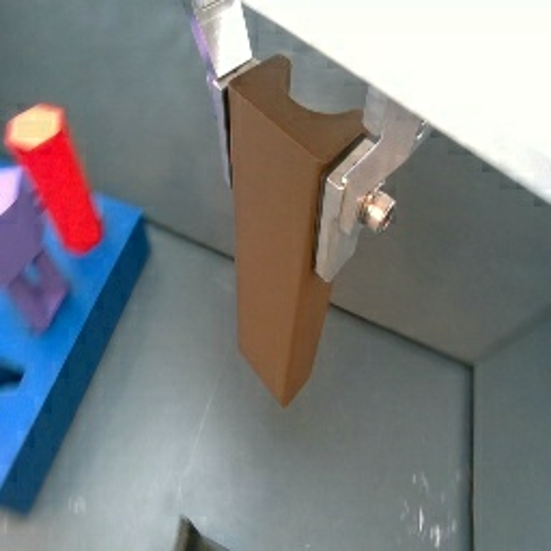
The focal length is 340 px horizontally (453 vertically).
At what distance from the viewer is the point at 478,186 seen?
1.075ft

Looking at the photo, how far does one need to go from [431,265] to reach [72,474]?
0.38 m

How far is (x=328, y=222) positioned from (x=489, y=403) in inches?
12.02

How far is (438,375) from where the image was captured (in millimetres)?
356

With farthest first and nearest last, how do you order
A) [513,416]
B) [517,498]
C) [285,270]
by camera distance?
[513,416] → [517,498] → [285,270]

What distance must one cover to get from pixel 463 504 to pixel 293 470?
15.6 centimetres

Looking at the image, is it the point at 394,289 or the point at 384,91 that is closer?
the point at 384,91

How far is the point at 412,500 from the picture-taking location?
0.989 feet

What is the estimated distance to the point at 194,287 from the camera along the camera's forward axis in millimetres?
387

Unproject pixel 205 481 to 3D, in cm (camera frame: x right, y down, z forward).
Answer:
(-5.7, 13.8, 29.9)

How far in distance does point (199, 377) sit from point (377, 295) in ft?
0.66

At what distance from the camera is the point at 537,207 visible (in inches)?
12.55

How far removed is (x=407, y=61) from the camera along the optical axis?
73 mm

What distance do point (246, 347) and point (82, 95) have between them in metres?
0.35

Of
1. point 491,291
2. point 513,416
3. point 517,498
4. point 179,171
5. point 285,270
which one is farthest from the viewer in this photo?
point 179,171

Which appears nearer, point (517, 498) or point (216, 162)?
point (517, 498)

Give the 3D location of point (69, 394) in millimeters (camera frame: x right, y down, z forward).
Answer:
(-181, 82, 303)

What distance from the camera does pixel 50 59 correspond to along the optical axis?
1.364 ft

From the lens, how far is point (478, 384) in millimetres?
340

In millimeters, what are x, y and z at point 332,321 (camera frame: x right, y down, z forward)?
(71, 39, 377)

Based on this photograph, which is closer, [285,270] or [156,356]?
[285,270]

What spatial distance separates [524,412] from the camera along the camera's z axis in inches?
11.91

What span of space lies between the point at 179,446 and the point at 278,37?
32.4 centimetres
